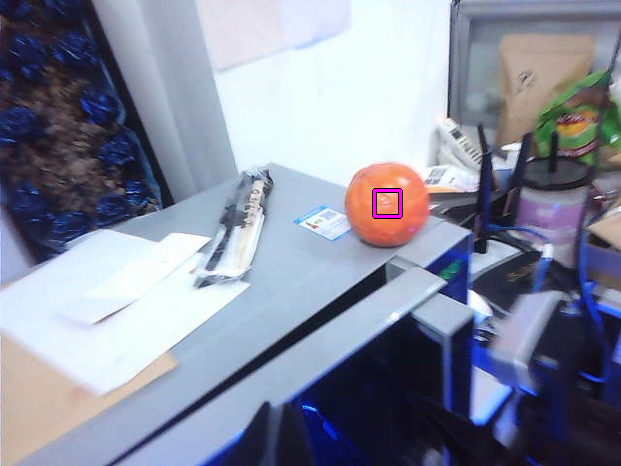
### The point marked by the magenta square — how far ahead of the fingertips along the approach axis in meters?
Counting only the direction the gripper points, the point marked by the magenta square is ahead of the jaw tips by 0.270 m.

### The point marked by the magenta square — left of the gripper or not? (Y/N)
N

